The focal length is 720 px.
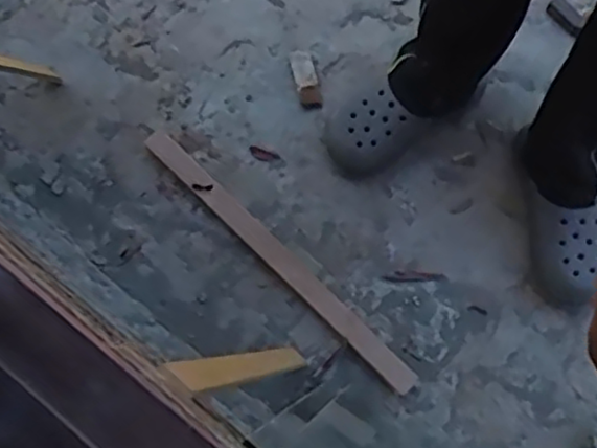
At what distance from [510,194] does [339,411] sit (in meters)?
0.389

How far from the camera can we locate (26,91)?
41.80 inches

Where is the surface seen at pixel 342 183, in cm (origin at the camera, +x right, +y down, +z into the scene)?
(6.2, -5.7, 102.4)

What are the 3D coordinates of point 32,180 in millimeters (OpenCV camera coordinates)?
(-374, -61, 1029)

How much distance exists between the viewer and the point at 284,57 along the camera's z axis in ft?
3.546

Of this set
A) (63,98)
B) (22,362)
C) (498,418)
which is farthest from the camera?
(63,98)

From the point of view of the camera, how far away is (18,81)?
1.057 m

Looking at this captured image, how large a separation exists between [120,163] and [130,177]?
26 millimetres

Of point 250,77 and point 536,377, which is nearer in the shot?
point 536,377

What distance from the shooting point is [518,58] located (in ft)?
3.552

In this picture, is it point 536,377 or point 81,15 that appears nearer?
point 536,377

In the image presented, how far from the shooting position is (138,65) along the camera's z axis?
108.7 centimetres

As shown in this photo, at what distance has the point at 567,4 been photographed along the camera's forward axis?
112.5 cm

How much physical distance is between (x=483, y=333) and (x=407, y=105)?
0.328 m

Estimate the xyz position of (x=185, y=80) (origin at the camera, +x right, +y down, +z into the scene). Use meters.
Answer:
(-0.168, -0.214, 1.082)

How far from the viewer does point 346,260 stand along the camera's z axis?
3.288 ft

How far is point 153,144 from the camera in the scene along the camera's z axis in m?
1.051

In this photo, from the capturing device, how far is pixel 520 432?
929 mm

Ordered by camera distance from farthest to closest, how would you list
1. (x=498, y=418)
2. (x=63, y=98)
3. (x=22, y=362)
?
(x=63, y=98), (x=498, y=418), (x=22, y=362)

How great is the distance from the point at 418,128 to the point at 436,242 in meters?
0.161

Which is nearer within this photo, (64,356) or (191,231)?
(64,356)

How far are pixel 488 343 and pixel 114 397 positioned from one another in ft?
2.380

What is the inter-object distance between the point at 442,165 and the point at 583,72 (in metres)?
0.247
